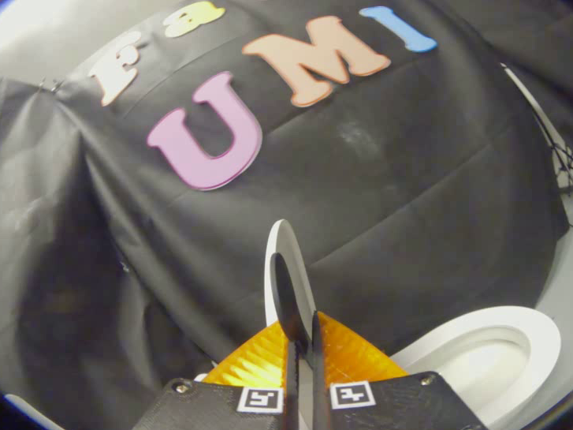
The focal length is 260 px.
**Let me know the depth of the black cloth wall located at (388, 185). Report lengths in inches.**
The depth is 24.2 in.

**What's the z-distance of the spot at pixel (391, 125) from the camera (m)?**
That's 0.601 m.

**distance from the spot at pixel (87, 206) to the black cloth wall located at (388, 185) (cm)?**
Straight line: 79.1 cm.

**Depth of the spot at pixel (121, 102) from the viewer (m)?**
That's 0.663 m.

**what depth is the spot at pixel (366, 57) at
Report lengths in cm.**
I'd estimate 58.7 cm.

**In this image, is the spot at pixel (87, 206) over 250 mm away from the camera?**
yep

